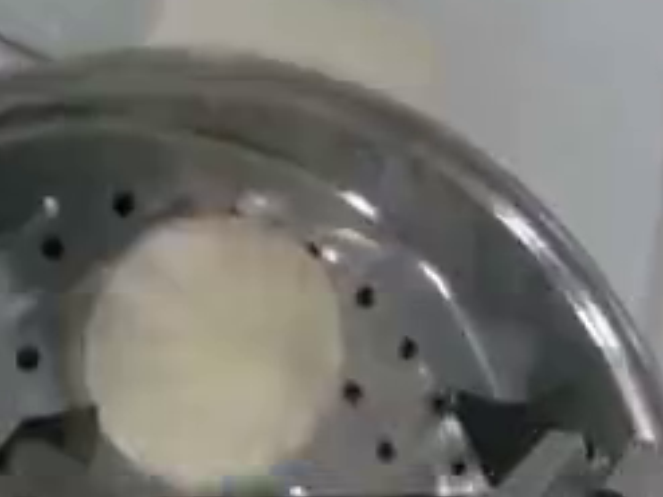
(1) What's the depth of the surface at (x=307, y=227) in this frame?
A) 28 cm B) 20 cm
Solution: A
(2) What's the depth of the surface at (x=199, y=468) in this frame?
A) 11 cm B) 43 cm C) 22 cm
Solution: C
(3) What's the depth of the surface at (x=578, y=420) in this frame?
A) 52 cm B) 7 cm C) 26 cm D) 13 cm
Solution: C
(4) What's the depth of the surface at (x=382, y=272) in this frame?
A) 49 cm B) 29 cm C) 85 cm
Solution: B
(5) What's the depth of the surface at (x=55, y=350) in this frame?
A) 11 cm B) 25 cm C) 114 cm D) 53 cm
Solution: B
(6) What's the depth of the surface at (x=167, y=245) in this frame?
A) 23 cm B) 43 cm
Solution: A
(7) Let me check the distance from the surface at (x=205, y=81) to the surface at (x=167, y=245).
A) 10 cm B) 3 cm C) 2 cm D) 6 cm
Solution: D
